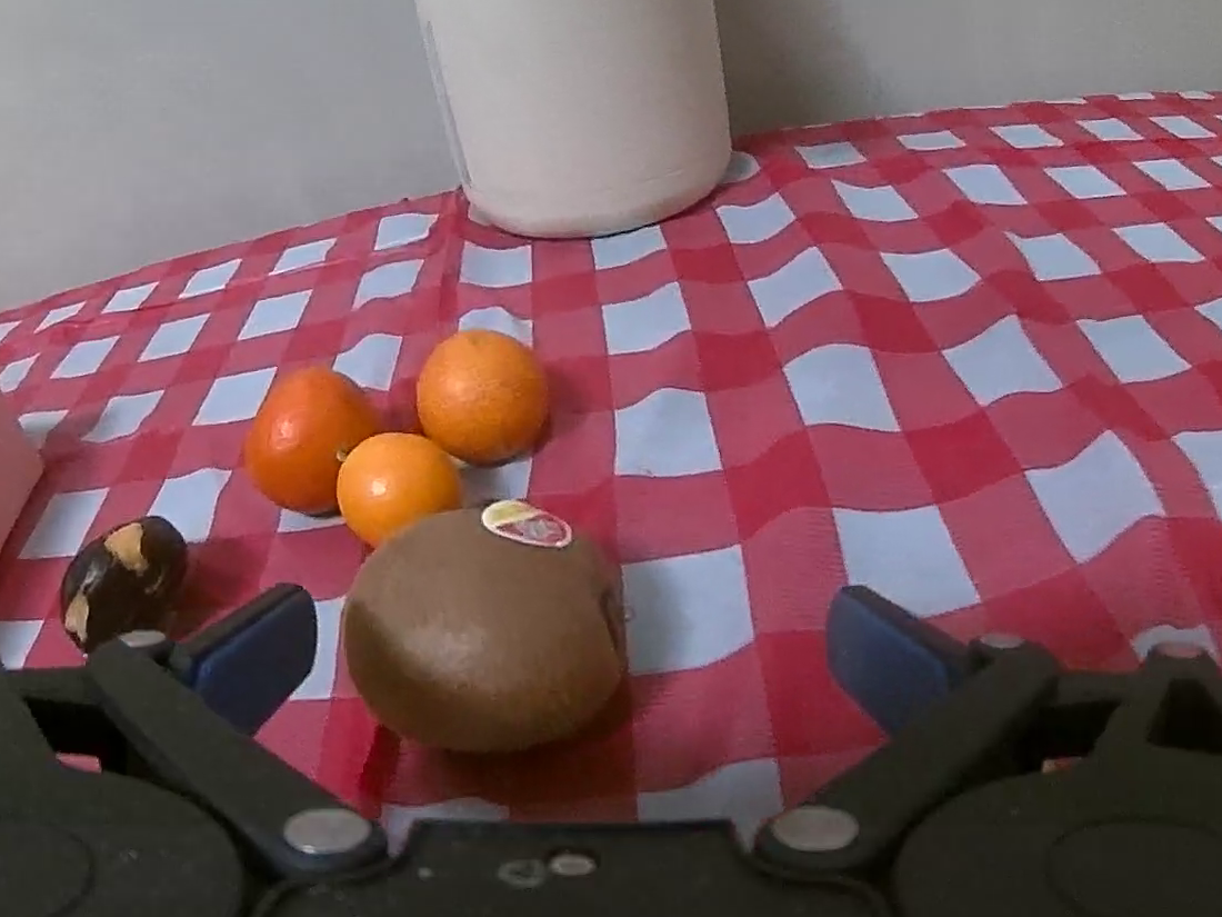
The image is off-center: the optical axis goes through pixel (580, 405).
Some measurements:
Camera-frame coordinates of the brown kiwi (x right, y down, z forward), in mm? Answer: (-15, 46, 148)
